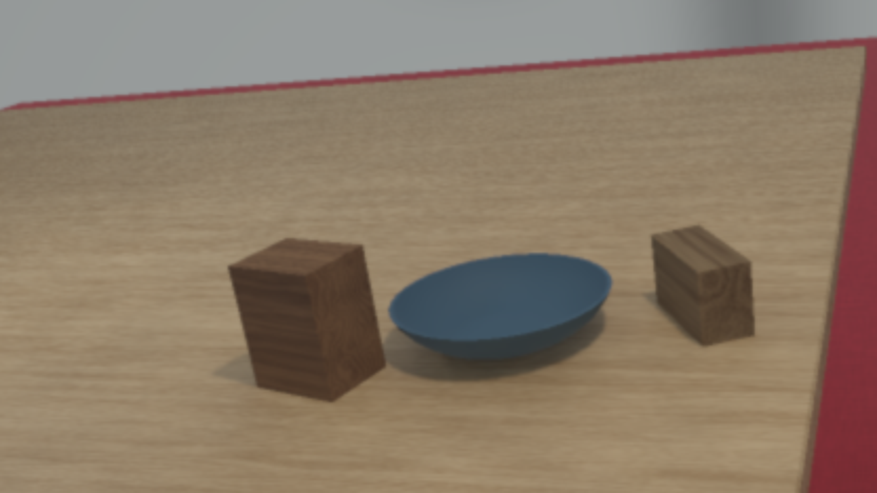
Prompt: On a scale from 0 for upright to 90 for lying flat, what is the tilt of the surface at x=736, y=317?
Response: about 0°

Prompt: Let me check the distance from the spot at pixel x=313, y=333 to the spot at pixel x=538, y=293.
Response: about 18 cm

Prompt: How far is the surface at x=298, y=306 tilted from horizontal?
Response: about 90°

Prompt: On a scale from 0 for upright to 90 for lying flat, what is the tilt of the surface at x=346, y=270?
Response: about 0°

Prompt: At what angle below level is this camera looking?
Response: about 18°

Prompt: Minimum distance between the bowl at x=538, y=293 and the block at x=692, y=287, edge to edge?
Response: about 3 cm

